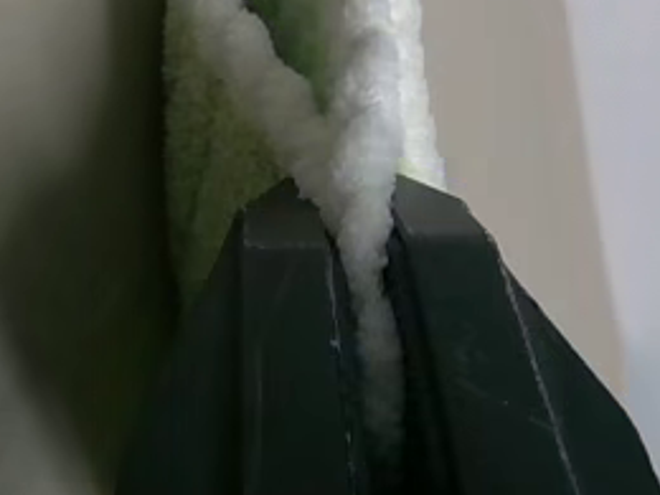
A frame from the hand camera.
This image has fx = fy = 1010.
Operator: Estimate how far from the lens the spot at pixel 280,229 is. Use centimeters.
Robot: About 8 centimeters
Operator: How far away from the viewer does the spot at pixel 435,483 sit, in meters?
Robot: About 0.06 meters
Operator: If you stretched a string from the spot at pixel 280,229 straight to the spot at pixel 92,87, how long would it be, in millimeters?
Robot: About 45 millimeters
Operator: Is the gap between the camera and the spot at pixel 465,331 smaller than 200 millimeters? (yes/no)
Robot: Yes
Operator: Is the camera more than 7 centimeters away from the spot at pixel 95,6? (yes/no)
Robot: Yes
